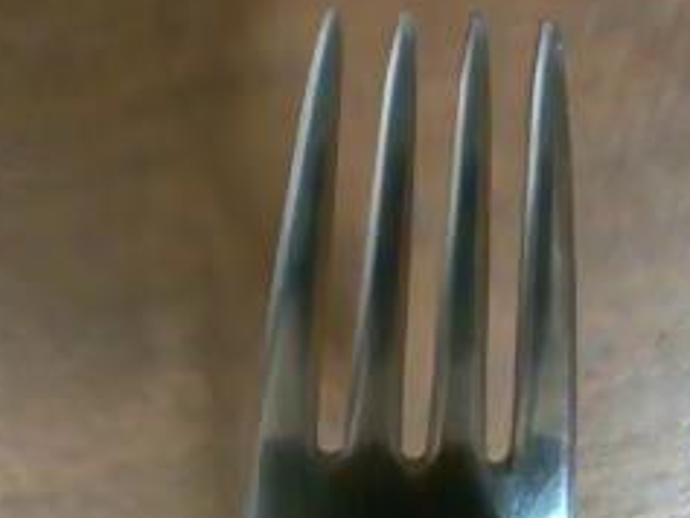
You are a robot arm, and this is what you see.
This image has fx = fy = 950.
is pixel (x=123, y=496) behind pixel (x=429, y=516) depth-wise
(A) No (B) Yes
B
Camera distance of pixel (x=598, y=318)?
(A) 118 mm (B) 197 mm
A
Between pixel (x=371, y=388) and pixel (x=508, y=91), which is nearer the lens?
(A) pixel (x=371, y=388) (B) pixel (x=508, y=91)
A
Distance between pixel (x=508, y=91) and pixel (x=123, y=496) please
(A) 129 mm (B) 73 mm
B
